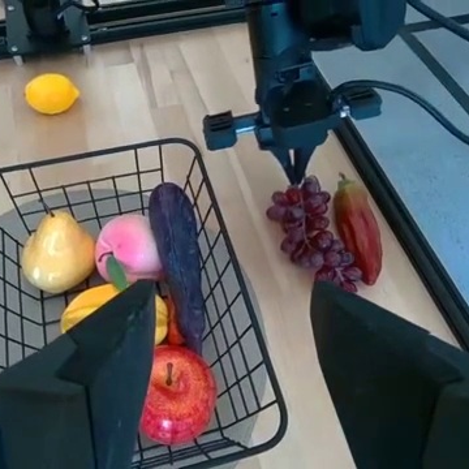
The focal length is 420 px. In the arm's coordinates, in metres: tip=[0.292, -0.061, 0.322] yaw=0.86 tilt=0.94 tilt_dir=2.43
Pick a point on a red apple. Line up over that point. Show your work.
Red apple: at (179, 408)
Spot straight below the gripper: (196, 451)
Error right in the picture: about -0.015 m
Error up in the picture: about 0.025 m
Picture right, in the arm's axes = (cos(yaw), sin(yaw)) = (cos(0.86), sin(0.86)) = (0.652, 0.758)
Picture up, in the arm's axes = (-sin(yaw), cos(yaw)) = (-0.758, 0.652)
Move = error right * picture right + error up * picture up = -0.015 * (0.652, 0.758) + 0.025 * (-0.758, 0.652) = (-0.029, 0.005) m
New position = tip + move = (0.292, -0.061) + (-0.029, 0.005) = (0.263, -0.056) m
Distance to move = sqrt((-0.029)^2 + 0.005^2) = 0.029 m
Lined up before moving (within 0.02 m)? 0.029 >= 0.02, so no
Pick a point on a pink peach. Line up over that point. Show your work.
Pink peach: at (127, 239)
Spot straight below the gripper: (196, 451)
Error right in the picture: about -0.068 m
Error up in the picture: about 0.183 m
Picture right, in the arm's axes = (cos(yaw), sin(yaw)) = (cos(0.86), sin(0.86)) = (0.652, 0.758)
Picture up, in the arm's axes = (-sin(yaw), cos(yaw)) = (-0.758, 0.652)
Move = error right * picture right + error up * picture up = -0.068 * (0.652, 0.758) + 0.183 * (-0.758, 0.652) = (-0.183, 0.068) m
New position = tip + move = (0.292, -0.061) + (-0.183, 0.068) = (0.109, 0.007) m
Distance to move = sqrt((-0.183)^2 + 0.068^2) = 0.195 m
Lined up before moving (within 0.02 m)? 0.195 >= 0.02, so no
